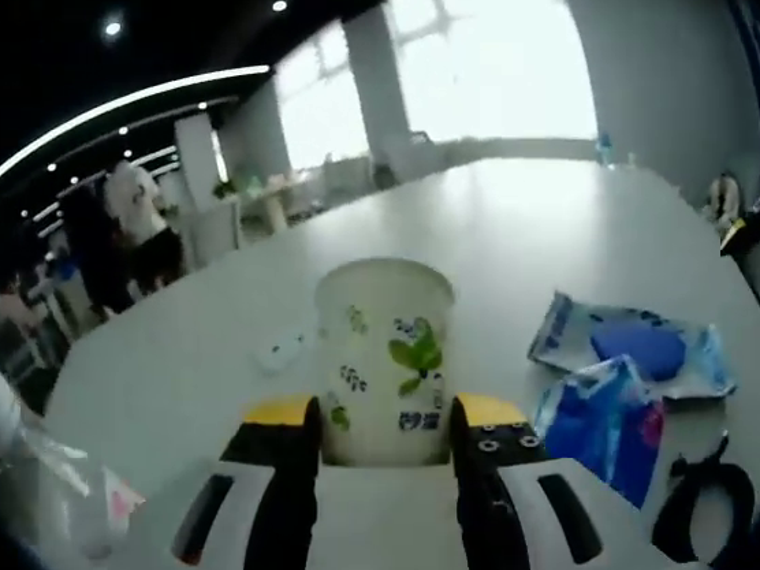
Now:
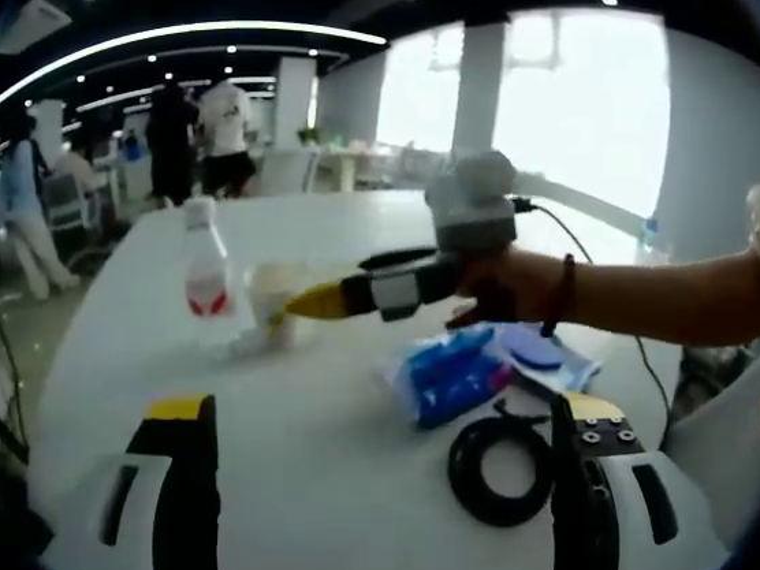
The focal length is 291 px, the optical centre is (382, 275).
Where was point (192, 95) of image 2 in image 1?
[95, 189]
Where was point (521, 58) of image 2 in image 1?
[409, 31]
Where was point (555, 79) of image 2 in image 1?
[451, 39]
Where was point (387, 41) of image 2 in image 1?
[271, 67]
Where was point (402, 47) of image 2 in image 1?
[287, 67]
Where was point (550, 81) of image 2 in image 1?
[446, 43]
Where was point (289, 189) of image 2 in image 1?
[221, 251]
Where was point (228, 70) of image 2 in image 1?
[128, 153]
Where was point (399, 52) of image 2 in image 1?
[286, 74]
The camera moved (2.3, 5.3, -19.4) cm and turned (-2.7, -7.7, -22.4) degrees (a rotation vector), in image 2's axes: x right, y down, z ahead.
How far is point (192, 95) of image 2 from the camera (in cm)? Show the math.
Same point in image 1: (95, 189)
Lens distortion: too large to triangulate
Estimated depth ≈ 196.4 cm
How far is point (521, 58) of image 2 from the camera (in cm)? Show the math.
Same point in image 1: (409, 31)
Lens distortion: too large to triangulate
Estimated depth ≈ 198.5 cm
